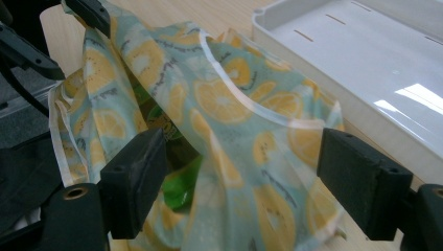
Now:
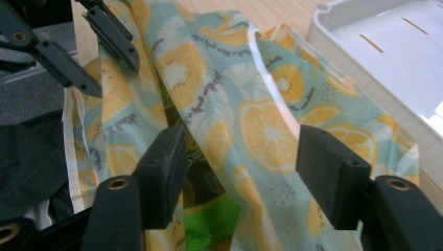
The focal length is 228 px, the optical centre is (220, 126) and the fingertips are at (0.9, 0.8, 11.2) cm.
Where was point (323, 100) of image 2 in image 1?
[264, 79]
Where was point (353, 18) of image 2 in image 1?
[286, 18]
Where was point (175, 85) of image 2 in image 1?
[141, 70]
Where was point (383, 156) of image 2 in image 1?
[307, 107]
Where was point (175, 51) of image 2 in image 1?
[139, 47]
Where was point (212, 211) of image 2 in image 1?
[185, 176]
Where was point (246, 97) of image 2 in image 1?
[199, 78]
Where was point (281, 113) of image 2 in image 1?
[227, 86]
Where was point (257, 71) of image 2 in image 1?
[208, 60]
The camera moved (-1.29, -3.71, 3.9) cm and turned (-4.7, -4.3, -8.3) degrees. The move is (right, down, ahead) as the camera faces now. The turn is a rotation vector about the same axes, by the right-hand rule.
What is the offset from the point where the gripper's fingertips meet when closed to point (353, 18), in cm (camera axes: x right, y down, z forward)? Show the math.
In image 1: (286, 18)
Lens distortion: small
Corrected for the turn = (286, 18) rotated by (4.7, 4.3, 8.3) degrees = (326, 4)
Shift in x = 326 - 353 = -27 px
Pixels from centre = 326 - 220 = 106 px
Depth = (focal length * move right - pixels from centre * move ahead) / shift = (228 * (-1.29) - 106 * 3.9) / (-27) = (-294.12 - 413.4) / (-27) = -707.52 / (-27) = 26.2 cm
Right of the camera: about 15.5 cm
Down from the camera: about -12.6 cm
From the fingertips = (right, down, depth) - fingertips = (15.5, -12.6, 26.2) - (0.9, 0.8, 11.2) = (14.6, -13.4, 15.0) cm
Between the fingers? no
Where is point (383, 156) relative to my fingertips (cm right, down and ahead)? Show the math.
In image 1: (307, 107)
Lens distortion: small
Corrected for the turn = (307, 107) rotated by (4.7, 4.3, 8.3) degrees = (331, 102)
Shift in y = 102 - 156 = -54 px
Pixels from centre = 102 - 126 = -24 px
Depth = (focal length * move down - pixels from centre * move ahead) / shift = (228 * (-3.71) - (-24) * 3.9) / (-54) = (-845.88 - (-93.6)) / (-54) = -752.28 / (-54) = 13.9 cm
Right of the camera: about 10.1 cm
Down from the camera: about 1.9 cm
From the fingertips = (right, down, depth) - fingertips = (10.1, 1.9, 13.9) - (0.9, 0.8, 11.2) = (9.2, 1.1, 2.7) cm
Between the fingers? no
